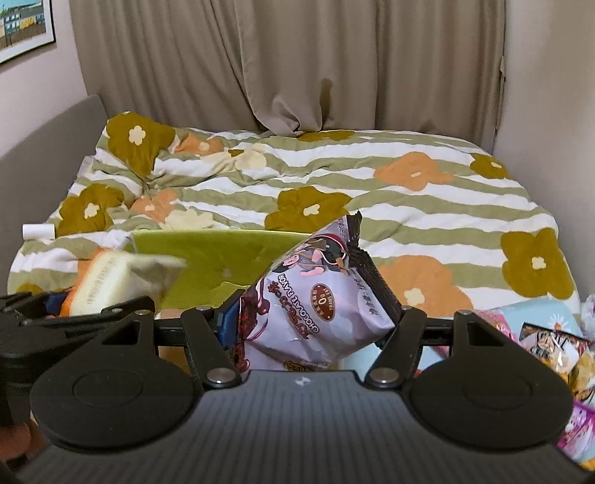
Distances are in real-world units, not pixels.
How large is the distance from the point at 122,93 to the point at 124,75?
104mm

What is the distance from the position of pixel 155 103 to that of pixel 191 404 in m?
1.529

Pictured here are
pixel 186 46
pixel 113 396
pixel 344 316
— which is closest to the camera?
pixel 113 396

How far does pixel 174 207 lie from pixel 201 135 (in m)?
0.456

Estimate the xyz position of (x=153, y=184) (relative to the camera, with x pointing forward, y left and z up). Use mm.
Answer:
(945, 568, 182)

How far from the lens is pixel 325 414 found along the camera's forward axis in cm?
4.6

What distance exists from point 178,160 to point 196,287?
0.768 m

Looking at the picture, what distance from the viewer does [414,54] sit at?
979mm

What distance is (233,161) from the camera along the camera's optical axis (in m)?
0.954

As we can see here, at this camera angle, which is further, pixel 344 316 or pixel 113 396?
pixel 344 316

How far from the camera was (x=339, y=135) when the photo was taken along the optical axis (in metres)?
1.119

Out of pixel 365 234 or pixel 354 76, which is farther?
pixel 354 76

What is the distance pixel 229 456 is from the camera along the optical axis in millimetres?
34

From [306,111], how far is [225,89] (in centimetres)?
39.7

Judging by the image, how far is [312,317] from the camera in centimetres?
10.1

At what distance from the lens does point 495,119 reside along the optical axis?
3.453ft

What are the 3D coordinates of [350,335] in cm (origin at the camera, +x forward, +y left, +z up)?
(9.6, -1.8, -3.8)

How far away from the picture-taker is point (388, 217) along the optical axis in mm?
717

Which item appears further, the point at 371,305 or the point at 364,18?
the point at 364,18

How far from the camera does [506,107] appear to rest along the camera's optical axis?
96.2 centimetres

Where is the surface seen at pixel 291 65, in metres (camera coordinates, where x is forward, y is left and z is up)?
(1.021, 0.040, 0.701)

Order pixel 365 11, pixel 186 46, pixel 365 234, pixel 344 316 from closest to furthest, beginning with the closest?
1. pixel 344 316
2. pixel 365 234
3. pixel 365 11
4. pixel 186 46

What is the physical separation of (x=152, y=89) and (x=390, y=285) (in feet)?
4.549
